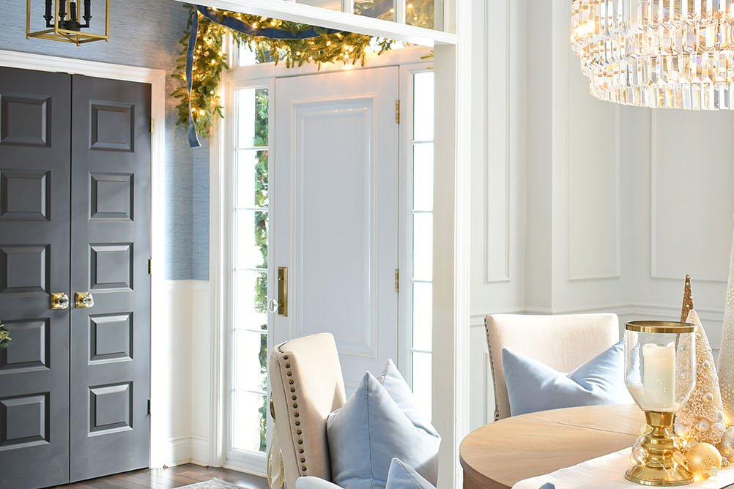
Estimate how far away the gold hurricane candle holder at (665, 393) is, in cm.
231.6
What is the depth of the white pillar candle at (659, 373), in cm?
230.1
